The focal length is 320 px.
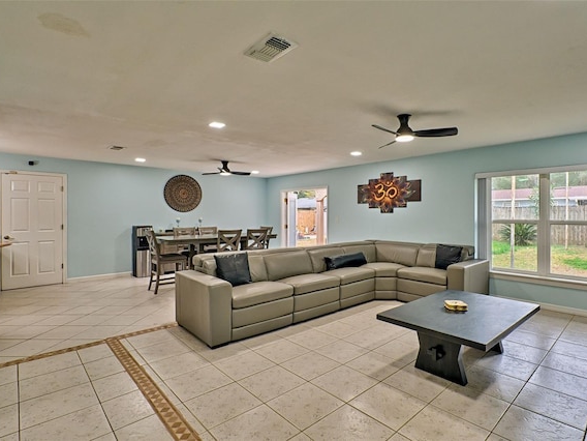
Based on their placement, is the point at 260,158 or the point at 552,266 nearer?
the point at 552,266

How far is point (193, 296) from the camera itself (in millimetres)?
3477

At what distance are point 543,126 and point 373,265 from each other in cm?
297

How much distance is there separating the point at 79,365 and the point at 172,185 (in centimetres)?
521

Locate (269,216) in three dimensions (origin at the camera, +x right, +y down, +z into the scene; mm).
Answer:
(-703, -106, 9299)

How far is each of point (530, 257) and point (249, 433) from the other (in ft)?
15.3

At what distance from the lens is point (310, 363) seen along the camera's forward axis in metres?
2.85

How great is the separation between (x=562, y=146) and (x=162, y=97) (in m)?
4.99

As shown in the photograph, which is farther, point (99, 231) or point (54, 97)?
point (99, 231)

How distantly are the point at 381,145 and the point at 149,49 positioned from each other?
359cm

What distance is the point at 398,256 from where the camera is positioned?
5.57m

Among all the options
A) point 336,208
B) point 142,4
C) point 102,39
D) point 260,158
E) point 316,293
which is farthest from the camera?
point 336,208

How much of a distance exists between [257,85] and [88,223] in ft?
18.1

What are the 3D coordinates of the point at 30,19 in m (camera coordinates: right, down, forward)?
(-1.42, -1.09, 1.76)

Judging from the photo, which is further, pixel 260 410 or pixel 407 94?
pixel 407 94

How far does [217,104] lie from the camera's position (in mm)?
3092

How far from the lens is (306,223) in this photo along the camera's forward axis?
12186 mm

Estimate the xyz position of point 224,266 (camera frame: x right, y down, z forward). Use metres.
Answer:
(-0.82, 0.55, 3.83)

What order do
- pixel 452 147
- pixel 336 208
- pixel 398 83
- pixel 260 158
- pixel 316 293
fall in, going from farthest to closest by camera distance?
pixel 336 208 > pixel 260 158 > pixel 452 147 > pixel 316 293 > pixel 398 83

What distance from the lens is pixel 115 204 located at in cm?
678

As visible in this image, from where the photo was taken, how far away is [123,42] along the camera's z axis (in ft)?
6.53

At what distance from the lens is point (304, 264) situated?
4.73m

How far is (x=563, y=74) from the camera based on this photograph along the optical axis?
7.66ft
